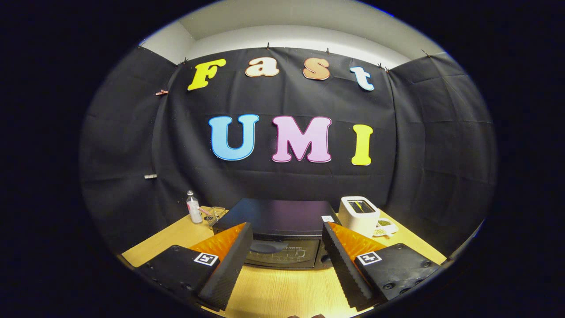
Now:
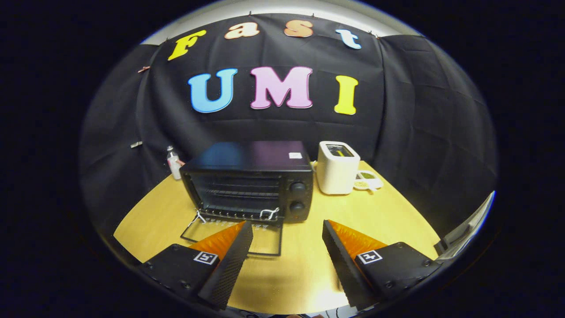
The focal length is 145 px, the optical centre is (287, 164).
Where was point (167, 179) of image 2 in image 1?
[184, 220]
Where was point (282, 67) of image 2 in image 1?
[303, 117]
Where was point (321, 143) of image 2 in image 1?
[343, 199]
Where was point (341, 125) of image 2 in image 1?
[358, 177]
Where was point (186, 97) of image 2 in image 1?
[206, 139]
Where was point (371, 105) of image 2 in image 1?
[385, 152]
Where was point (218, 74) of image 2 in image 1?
[240, 119]
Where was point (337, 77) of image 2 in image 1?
[354, 127]
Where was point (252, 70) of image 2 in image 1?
[274, 119]
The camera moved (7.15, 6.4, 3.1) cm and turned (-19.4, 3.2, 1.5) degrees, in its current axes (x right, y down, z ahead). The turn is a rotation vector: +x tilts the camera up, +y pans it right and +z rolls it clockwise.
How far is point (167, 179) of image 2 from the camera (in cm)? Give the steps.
In image 1: (184, 220)
Lens distortion: too large to triangulate
Depth ≈ 58.5 cm
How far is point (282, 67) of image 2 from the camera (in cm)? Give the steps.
In image 1: (303, 117)
Lens distortion: too large to triangulate
Depth ≈ 65.5 cm
